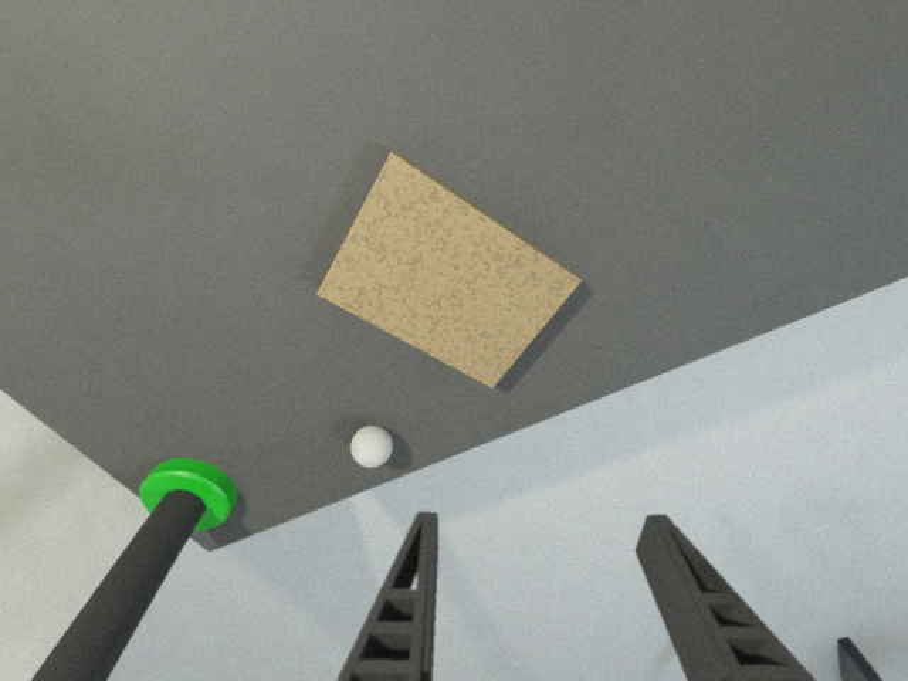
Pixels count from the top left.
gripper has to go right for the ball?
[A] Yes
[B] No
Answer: B
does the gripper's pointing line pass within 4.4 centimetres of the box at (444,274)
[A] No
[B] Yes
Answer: B
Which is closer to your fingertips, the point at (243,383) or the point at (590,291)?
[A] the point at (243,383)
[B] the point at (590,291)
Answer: B
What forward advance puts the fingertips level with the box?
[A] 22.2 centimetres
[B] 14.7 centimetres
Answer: A
